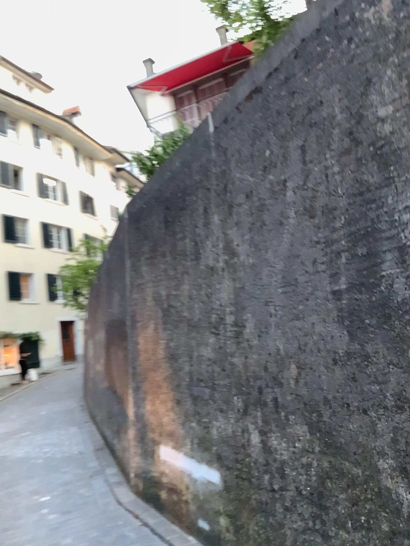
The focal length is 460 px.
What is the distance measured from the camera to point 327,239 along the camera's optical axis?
215cm

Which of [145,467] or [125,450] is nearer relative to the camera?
[145,467]

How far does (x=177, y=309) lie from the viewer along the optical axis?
11.3 feet

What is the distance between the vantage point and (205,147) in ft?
10.6

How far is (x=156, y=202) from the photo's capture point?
393cm

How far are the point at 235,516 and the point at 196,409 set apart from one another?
71 centimetres

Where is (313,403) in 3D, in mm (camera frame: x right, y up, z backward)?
(514, -637, -2148)

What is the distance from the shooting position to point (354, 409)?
195 cm

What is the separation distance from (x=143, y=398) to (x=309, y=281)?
2.27m

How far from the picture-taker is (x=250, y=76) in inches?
107

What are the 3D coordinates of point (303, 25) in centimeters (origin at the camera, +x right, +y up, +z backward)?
(52, 126, -240)

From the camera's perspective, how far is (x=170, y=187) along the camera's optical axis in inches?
144

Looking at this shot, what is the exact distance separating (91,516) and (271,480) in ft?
6.95

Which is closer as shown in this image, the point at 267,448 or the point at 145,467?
the point at 267,448

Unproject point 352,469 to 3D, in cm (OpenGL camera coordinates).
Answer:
(62, -85, -193)

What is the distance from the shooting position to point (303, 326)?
2.25 m

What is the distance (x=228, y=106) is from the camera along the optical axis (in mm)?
2963

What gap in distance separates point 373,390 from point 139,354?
2543 millimetres

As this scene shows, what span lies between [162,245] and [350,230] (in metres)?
1.97

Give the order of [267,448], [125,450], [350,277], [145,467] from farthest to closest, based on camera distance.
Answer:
1. [125,450]
2. [145,467]
3. [267,448]
4. [350,277]

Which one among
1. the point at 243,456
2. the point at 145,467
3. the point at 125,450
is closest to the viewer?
the point at 243,456

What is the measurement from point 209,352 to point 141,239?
1.60m
